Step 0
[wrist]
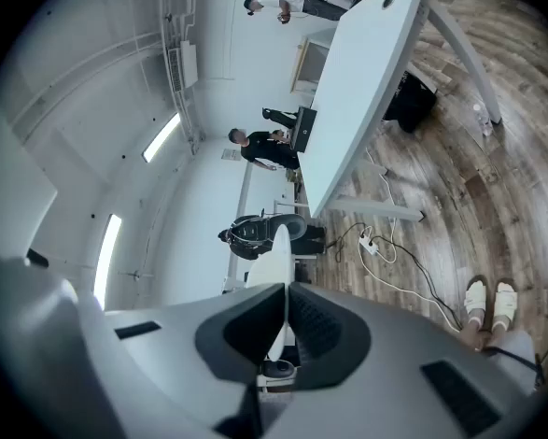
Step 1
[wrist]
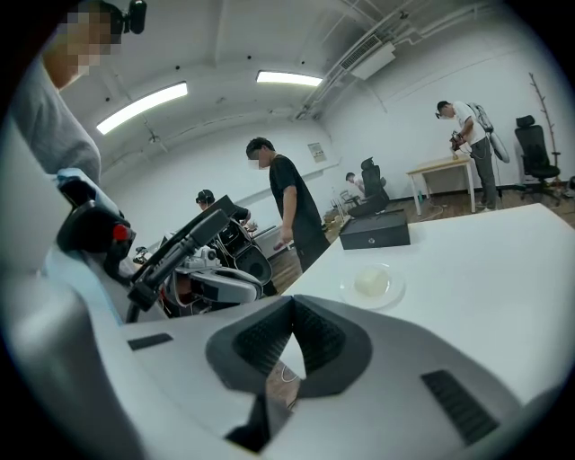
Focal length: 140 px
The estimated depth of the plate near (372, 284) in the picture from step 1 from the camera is 1 ft.
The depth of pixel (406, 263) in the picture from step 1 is 1 ft.
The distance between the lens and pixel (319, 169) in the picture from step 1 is 10 ft.
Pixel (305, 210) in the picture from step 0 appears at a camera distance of 8 ft.
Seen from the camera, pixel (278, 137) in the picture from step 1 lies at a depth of 9 ft.
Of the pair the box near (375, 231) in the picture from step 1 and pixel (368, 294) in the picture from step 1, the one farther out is the box near (375, 231) in the picture from step 1.
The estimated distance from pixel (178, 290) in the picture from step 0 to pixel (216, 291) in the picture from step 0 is 2 ft.
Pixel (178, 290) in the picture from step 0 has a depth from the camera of 7 ft.
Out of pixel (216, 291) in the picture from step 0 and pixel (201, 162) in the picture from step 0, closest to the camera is pixel (216, 291) in the picture from step 0.
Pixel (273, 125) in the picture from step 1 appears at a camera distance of 8 ft.
